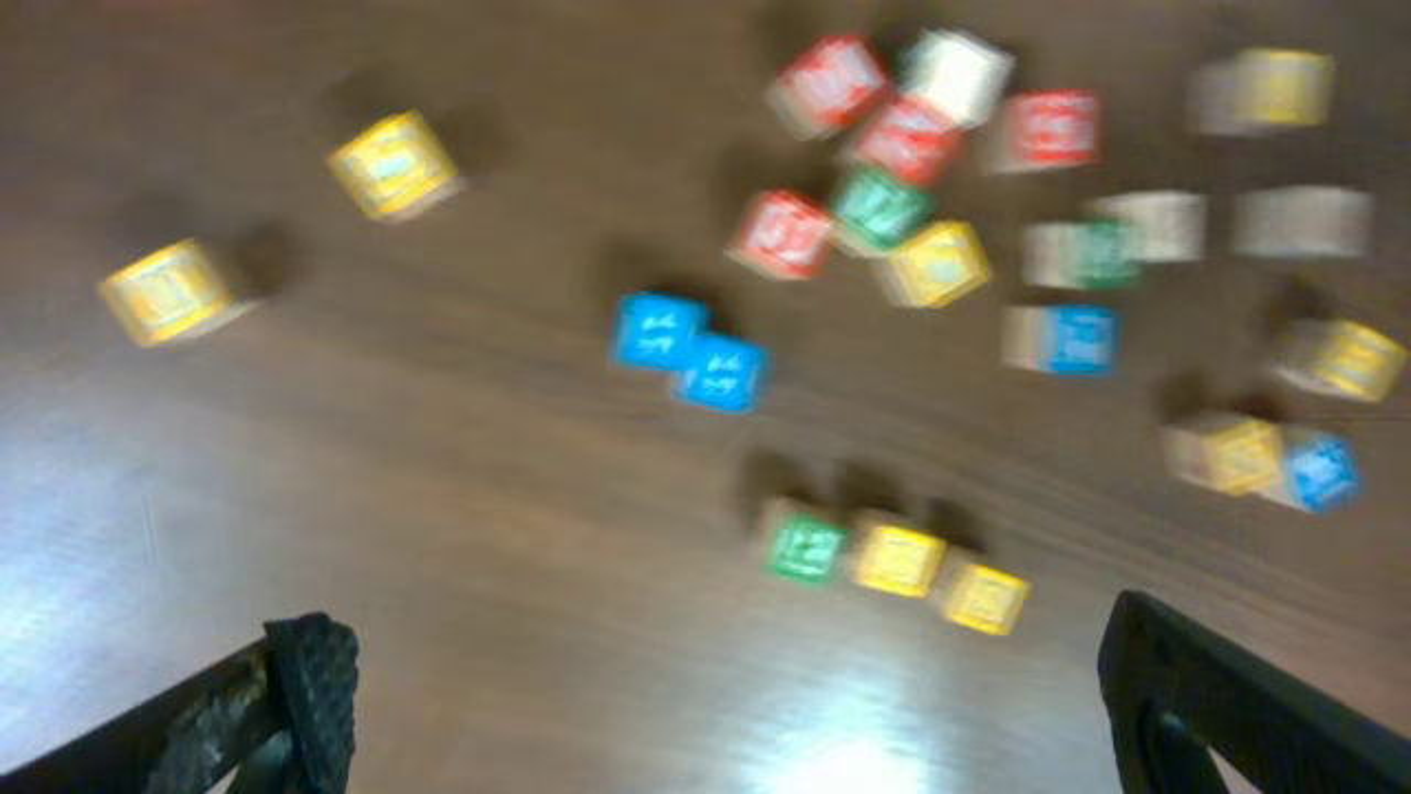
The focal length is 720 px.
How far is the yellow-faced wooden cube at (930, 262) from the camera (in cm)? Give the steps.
True size: about 3.4 cm
Edges: (917, 235), (950, 300)
Apparent size = sqrt((950 - 917)^2 + (300 - 235)^2) = 73 px
Depth = focal length * true size / apparent size = 720 * 3.4 / 73 = 33.5 cm
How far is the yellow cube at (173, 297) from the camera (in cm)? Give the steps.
True size: about 3.5 cm
Edges: (150, 254), (193, 334)
Apparent size = sqrt((193 - 150)^2 + (334 - 254)^2) = 91 px
Depth = focal length * true size / apparent size = 720 * 3.5 / 91 = 27.7 cm
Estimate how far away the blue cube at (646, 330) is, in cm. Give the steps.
True size: about 3.4 cm
Edges: (619, 326), (695, 338)
Apparent size = sqrt((695 - 619)^2 + (338 - 326)^2) = 77 px
Depth = focal length * true size / apparent size = 720 * 3.4 / 77 = 31.8 cm
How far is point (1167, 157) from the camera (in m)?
0.36
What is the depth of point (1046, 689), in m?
0.40
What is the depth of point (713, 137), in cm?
33.4
